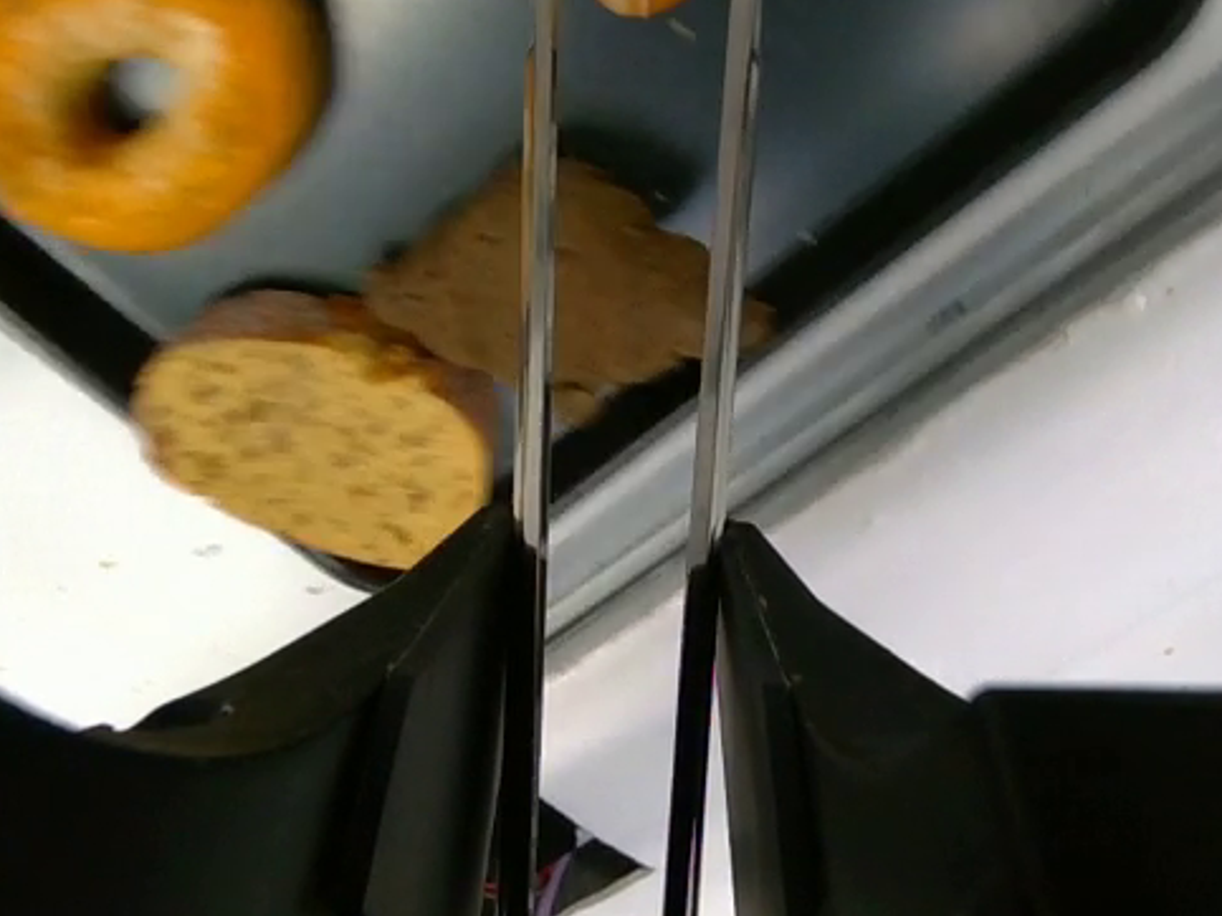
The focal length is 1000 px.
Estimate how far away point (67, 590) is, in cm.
36.3
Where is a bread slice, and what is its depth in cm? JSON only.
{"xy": [309, 418], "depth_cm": 30.3}
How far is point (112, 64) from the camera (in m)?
0.262
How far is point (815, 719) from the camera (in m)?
0.073
